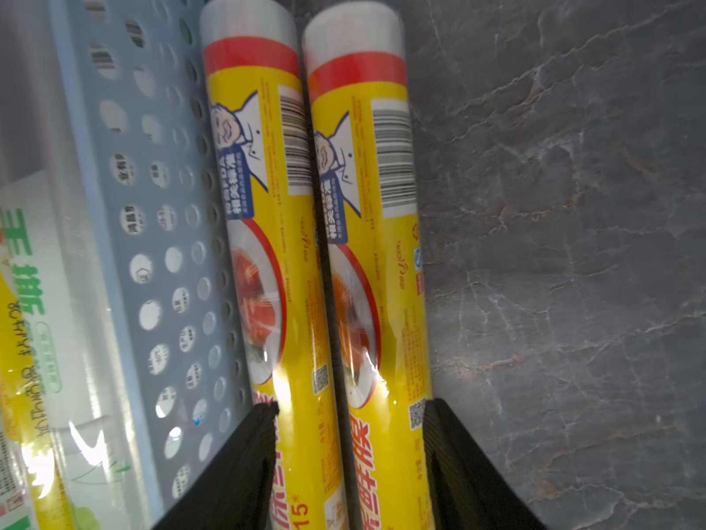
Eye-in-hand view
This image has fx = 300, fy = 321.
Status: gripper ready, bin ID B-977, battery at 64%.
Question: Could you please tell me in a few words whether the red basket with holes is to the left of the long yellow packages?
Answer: Yes, but the basket is blue.

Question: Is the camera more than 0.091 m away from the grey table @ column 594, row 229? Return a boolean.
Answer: true

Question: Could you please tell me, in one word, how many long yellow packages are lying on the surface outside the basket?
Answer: Two

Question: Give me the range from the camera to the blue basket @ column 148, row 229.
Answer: ~0.096 m

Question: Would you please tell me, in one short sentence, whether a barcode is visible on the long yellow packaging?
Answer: Yes, a barcode is visible on the packaging.

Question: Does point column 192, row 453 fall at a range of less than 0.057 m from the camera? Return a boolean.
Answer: false

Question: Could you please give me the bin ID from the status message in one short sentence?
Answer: The bin ID is B-977.

